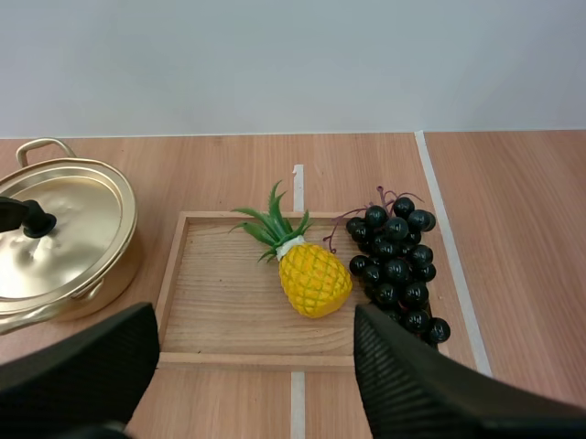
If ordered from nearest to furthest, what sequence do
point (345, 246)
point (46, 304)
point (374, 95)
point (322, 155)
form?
1. point (46, 304)
2. point (345, 246)
3. point (374, 95)
4. point (322, 155)

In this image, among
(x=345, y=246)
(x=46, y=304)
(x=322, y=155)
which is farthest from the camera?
(x=322, y=155)

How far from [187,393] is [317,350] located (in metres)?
0.120

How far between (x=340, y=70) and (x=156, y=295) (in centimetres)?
32.1

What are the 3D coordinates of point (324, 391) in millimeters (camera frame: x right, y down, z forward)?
(24, 147, 306)

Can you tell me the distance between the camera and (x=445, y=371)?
0.233 feet

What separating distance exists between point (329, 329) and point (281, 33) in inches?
12.06

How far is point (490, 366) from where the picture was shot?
0.313m

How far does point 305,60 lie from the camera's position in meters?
0.399

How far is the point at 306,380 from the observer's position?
12.27 inches

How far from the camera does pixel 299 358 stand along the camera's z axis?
301 mm

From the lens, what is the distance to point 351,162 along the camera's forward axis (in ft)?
1.496

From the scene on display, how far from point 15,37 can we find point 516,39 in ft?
1.763

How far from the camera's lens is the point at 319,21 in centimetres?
36.2

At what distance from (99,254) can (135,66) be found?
0.231m

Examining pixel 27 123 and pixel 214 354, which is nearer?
pixel 214 354

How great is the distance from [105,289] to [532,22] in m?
0.497

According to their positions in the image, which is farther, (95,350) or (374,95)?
(374,95)

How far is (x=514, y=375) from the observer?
30.8 centimetres

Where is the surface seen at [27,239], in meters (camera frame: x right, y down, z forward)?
(-0.240, 0.015, 0.312)

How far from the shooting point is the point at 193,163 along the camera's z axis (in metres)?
0.464

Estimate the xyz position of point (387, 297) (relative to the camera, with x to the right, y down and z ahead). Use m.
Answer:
(0.077, 0.064, 0.302)
